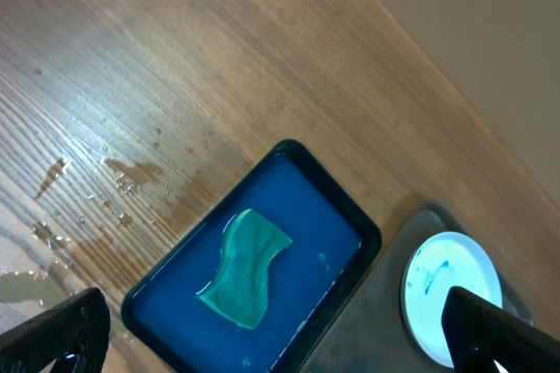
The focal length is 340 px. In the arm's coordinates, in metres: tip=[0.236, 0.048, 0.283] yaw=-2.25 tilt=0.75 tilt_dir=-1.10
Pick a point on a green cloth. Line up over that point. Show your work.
Green cloth: pixel (256, 239)
Going straight down, the gripper lands at: (177, 270)
Offset right in the picture ≈ 0.088 m
Offset up in the picture ≈ 0.036 m
Picture right, in the arm's axes = (cos(yaw), sin(yaw)) = (cos(-2.25), sin(-2.25)) = (-0.628, -0.778)
Picture up, in the arm's axes = (-sin(yaw), cos(yaw)) = (0.778, -0.628)
Move = offset right × picture right + offset up × picture up = 0.088 × (-0.628, -0.778) + 0.036 × (0.778, -0.628) = (-0.027, -0.091) m
Goal = tip + move = (0.236, 0.048) + (-0.027, -0.091) = (0.209, -0.043) m
Length of the move = √((-0.027)² + (-0.091)²) = 0.095 m
Lined up before the move (within 0.02 m)? 0.095 ≥ 0.02, so no
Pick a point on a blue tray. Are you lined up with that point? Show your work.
Blue tray: pixel (288, 190)
Going straight down, the gripper lands at: (177, 270)
Offset right in the picture ≈ 0.131 m
Offset up in the picture ≈ 0.101 m
Picture right, in the arm's axes = (cos(yaw), sin(yaw)) = (cos(-2.25), sin(-2.25)) = (-0.628, -0.778)
Picture up, in the arm's axes = (-sin(yaw), cos(yaw)) = (0.778, -0.628)
Move = offset right × picture right + offset up × picture up = 0.131 × (-0.628, -0.778) + 0.101 × (0.778, -0.628) = (-0.004, -0.165) m
Goal = tip + move = (0.236, 0.048) + (-0.004, -0.165) = (0.232, -0.117) m
Length of the move = √((-0.004)² + (-0.165)²) = 0.165 m
Lined up (within 0.02 m)? 0.165 ≥ 0.02, so no
